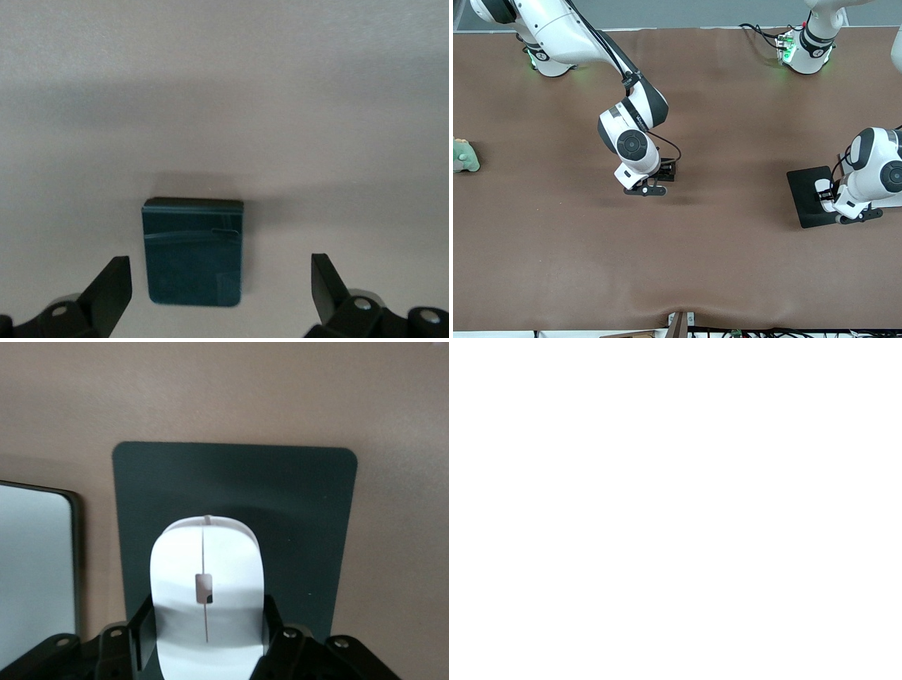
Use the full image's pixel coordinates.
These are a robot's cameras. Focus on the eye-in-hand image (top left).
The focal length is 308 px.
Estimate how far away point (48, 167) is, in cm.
21.9
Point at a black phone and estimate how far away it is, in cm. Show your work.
Location: (194, 251)
Endpoints: (190, 305), (192, 198)
Size in pixels = sqrt((192 - 190)^2 + (305 - 198)^2) = 107 px
Actual size ≈ 8.1 cm
Distance from the camera = focal length * actual size / size in pixels = 308 * 8.1 / 107 = 23.3 cm
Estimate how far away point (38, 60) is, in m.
0.199
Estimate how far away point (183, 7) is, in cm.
18.8
